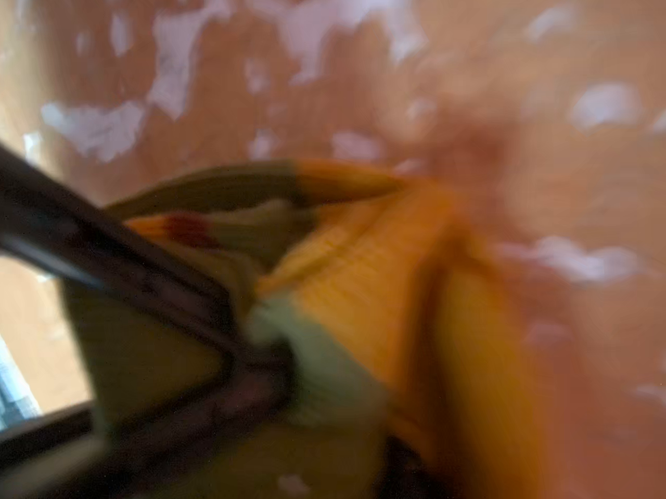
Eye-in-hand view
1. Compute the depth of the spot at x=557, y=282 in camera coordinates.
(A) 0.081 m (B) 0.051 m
A
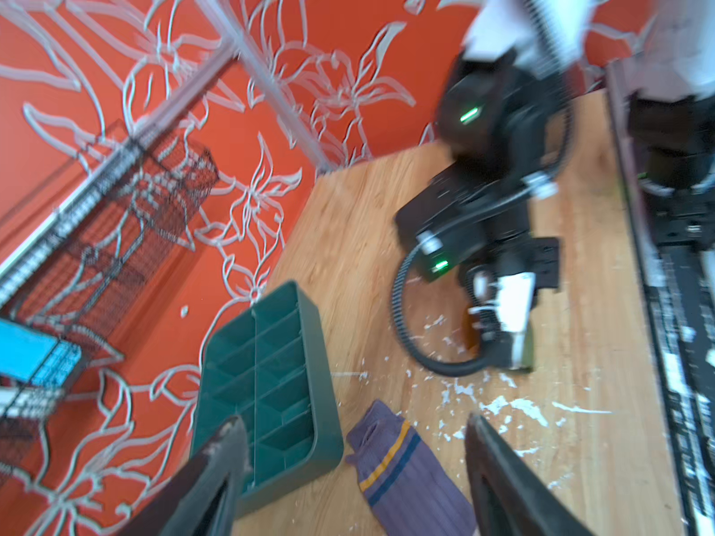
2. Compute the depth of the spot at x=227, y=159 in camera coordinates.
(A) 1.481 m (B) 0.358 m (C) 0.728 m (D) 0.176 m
C
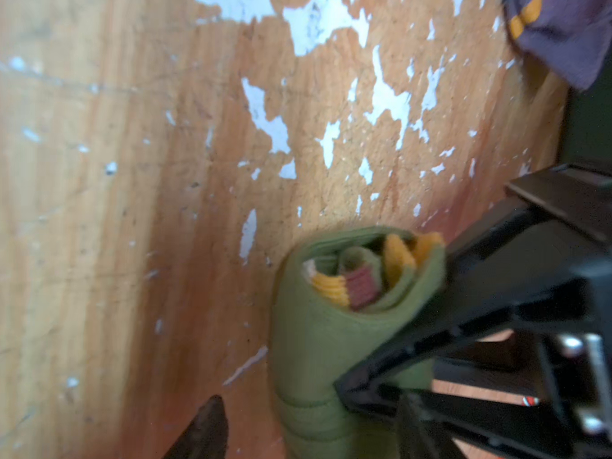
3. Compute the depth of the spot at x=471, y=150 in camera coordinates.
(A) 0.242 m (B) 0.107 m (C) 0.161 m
C
